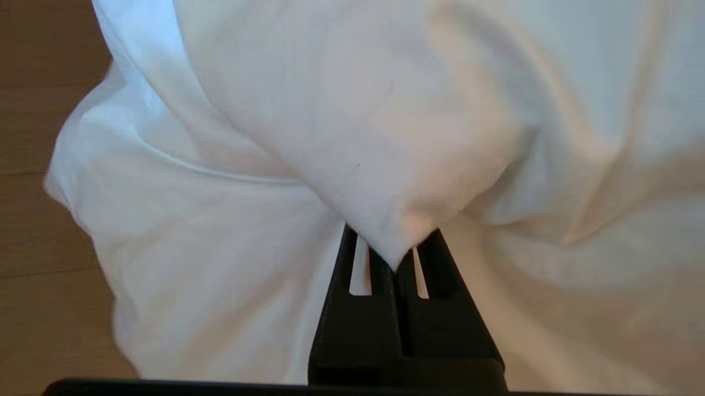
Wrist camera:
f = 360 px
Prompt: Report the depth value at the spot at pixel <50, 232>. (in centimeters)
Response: 63.5 cm

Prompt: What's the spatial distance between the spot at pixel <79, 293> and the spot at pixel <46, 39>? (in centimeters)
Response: 51.2 cm

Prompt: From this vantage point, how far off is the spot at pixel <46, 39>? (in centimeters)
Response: 71.2 cm

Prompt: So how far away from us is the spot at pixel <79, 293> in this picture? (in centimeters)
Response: 62.7 cm

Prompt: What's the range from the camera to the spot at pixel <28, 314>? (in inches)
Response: 24.1 in

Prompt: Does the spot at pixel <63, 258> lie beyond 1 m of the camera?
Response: No

